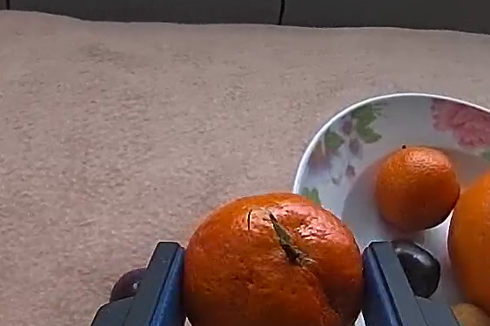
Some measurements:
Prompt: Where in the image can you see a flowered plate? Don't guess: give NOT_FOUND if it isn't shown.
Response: (460, 120)

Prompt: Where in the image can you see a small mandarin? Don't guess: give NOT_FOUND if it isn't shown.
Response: (417, 185)

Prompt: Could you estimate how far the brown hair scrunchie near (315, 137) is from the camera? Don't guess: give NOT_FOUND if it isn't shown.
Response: NOT_FOUND

